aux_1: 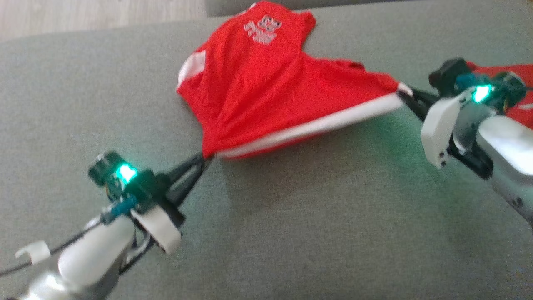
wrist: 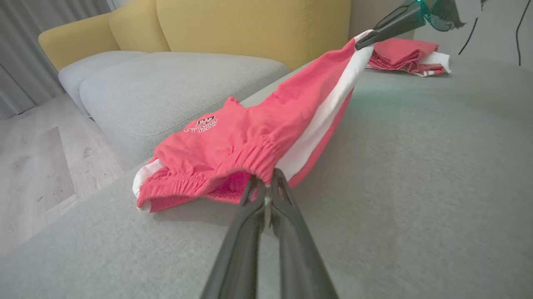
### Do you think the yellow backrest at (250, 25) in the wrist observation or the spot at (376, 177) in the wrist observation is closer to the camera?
The spot at (376, 177) in the wrist observation

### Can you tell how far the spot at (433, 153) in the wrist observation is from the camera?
Approximately 0.217 meters

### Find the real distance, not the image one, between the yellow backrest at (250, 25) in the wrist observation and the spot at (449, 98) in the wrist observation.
Approximately 0.724 meters

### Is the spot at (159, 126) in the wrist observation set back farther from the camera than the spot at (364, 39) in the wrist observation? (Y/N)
Y

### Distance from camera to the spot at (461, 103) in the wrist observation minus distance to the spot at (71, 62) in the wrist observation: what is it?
Approximately -1.547 meters

